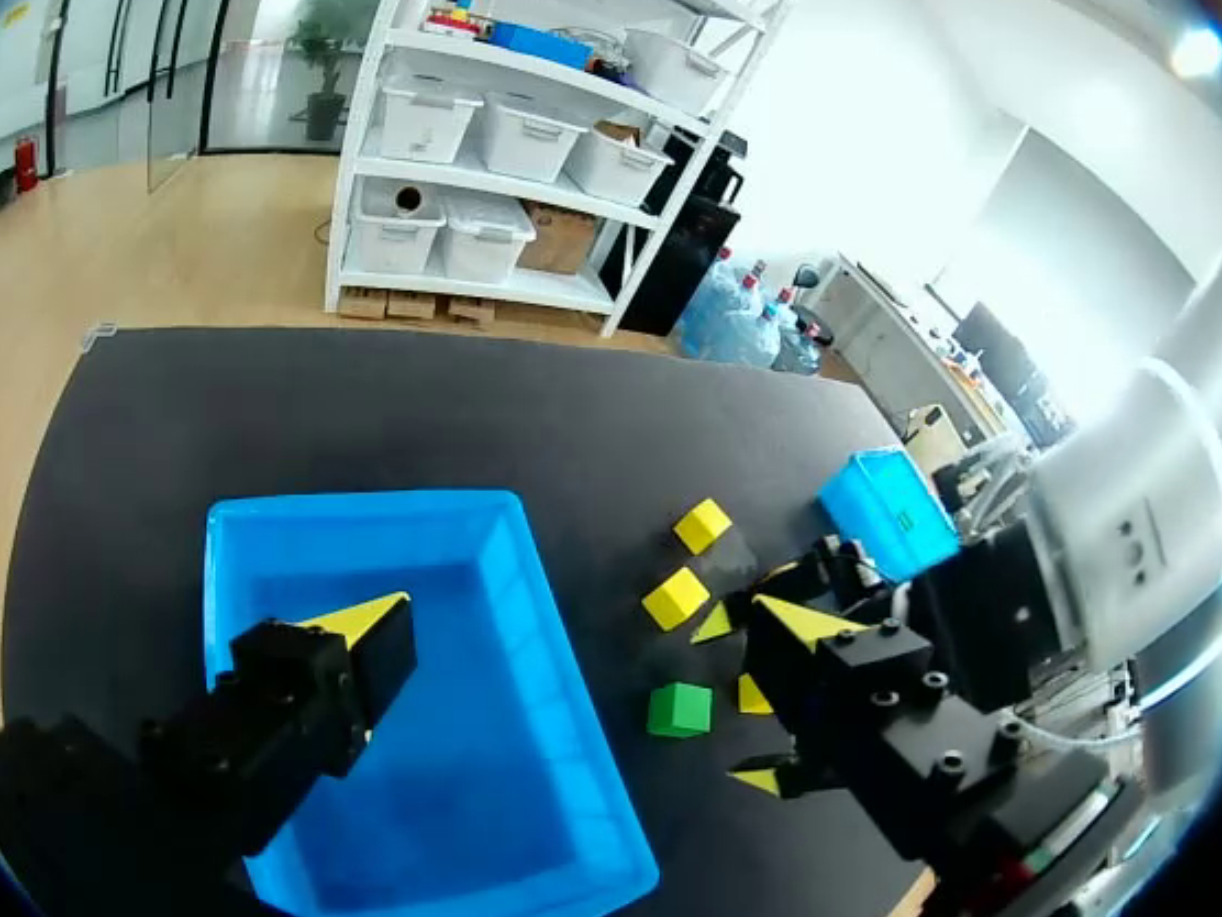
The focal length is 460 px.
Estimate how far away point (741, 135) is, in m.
1.843
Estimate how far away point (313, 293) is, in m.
1.411
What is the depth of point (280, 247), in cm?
149.2
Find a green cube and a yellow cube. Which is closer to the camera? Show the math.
Green cube: pixel (682, 704), depth: about 24.7 cm
Yellow cube: pixel (678, 599), depth: about 29.9 cm
Comparison: 24.7 < 29.9
Closer: green cube
